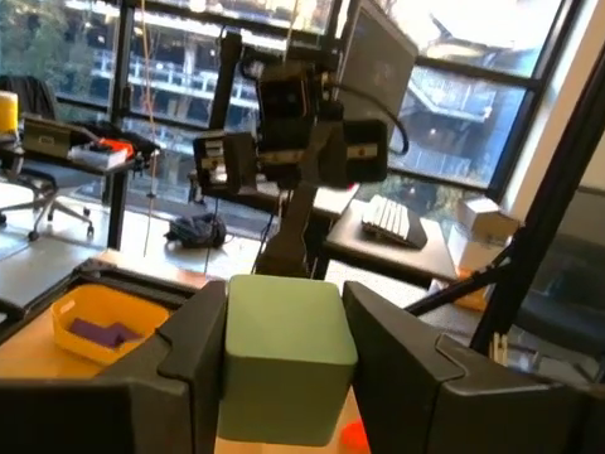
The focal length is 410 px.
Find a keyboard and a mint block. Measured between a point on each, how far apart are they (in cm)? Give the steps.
Keyboard: pixel (390, 223), depth ~ 127.6 cm
Mint block: pixel (286, 360), depth ~ 8.6 cm
Difference across the image ~ 43.5 cm
Depth difference = 127.6 - 8.6 = 119.0 cm
Total distance = sqrt(difference across the image**2 + depth difference**2) = sqrt(43.5**2 + 119.0**2) = 126.7 cm
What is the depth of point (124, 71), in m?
3.436
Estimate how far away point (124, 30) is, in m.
3.319
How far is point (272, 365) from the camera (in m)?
0.086
